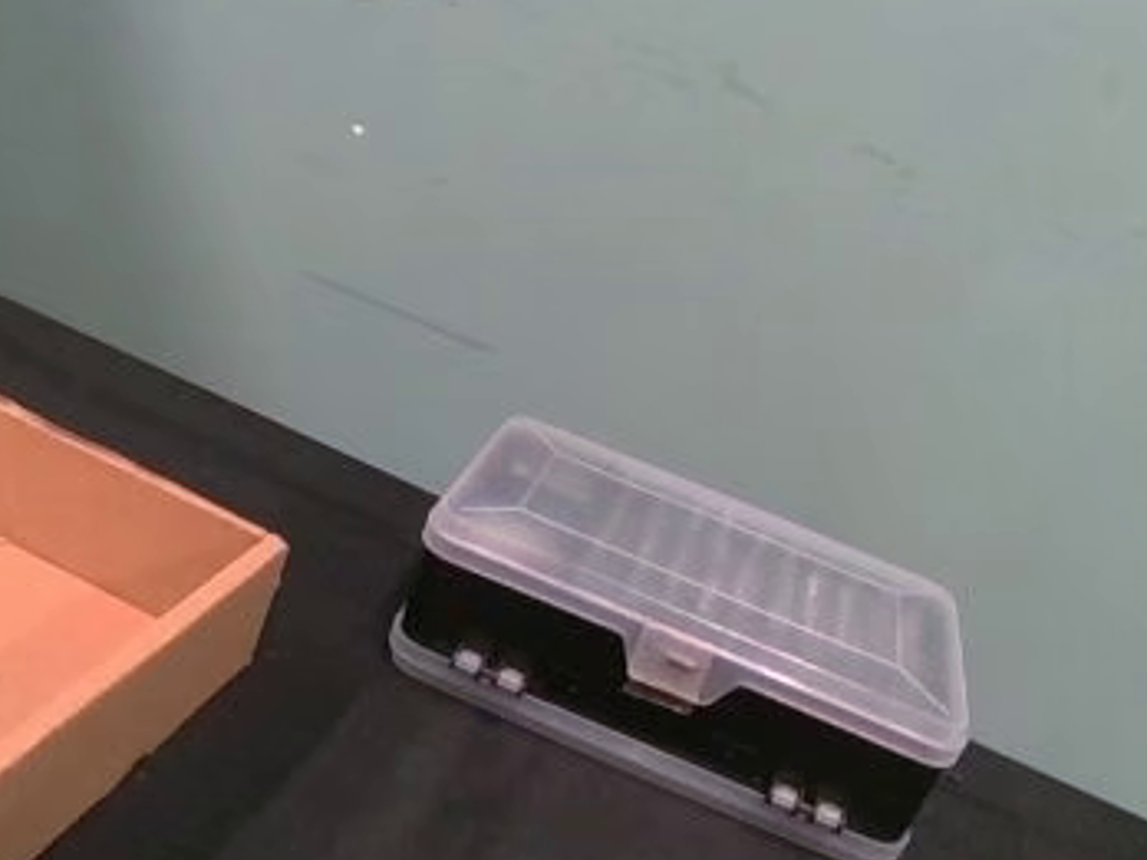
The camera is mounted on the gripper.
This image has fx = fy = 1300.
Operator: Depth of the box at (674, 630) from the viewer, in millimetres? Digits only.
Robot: 359
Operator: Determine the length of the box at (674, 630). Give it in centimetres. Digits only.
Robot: 15.8
